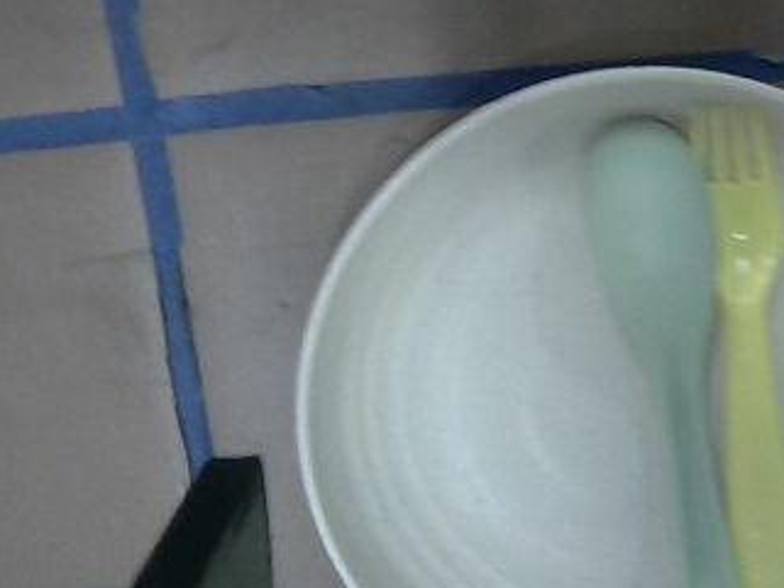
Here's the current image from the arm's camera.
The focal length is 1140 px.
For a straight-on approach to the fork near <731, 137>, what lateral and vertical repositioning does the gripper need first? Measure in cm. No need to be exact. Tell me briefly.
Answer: Roughly 4 centimeters to the right and 2 centimeters up.
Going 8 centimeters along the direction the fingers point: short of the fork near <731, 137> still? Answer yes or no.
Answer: yes
